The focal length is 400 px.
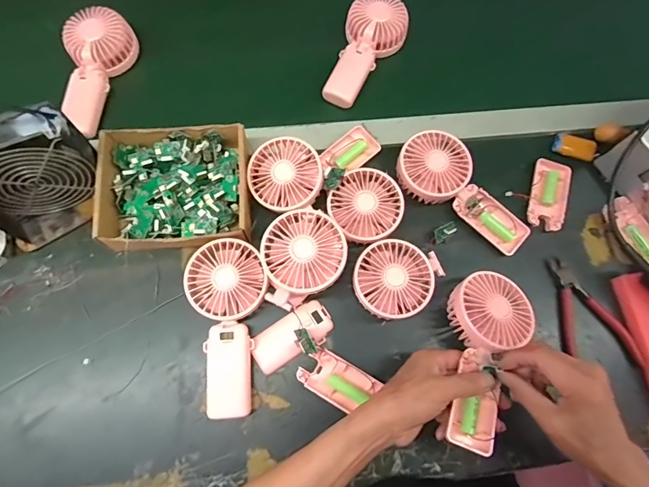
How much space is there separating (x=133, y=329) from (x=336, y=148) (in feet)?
1.065

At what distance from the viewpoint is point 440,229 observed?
19.13 inches

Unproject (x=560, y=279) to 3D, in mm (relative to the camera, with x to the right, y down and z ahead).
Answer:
(286, 44, 481)

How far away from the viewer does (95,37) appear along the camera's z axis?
1.687 ft

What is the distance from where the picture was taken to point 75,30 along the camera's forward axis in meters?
0.516

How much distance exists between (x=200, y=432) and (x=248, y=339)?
109 millimetres

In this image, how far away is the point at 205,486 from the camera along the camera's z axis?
40.5 cm

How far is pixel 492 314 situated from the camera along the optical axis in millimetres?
419

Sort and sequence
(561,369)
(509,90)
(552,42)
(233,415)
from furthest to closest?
(509,90)
(552,42)
(233,415)
(561,369)

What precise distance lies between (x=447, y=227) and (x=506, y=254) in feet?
0.262

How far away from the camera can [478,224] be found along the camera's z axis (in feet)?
1.611

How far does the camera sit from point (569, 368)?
0.346 m

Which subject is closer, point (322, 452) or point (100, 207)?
point (322, 452)

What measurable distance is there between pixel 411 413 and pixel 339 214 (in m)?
0.228

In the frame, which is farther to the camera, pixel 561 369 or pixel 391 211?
pixel 391 211

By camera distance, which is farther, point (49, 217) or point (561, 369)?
point (49, 217)

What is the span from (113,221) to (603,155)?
1.989 feet

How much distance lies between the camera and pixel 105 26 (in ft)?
1.698

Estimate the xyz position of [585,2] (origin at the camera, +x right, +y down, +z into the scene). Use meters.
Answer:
(0.585, -0.540, 0.891)

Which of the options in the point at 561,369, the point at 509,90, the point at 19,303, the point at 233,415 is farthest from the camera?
the point at 509,90

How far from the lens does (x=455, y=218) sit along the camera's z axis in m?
0.497

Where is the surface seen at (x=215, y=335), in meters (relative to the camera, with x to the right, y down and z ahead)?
(-0.116, 0.098, 0.421)

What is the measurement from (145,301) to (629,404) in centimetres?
56.6
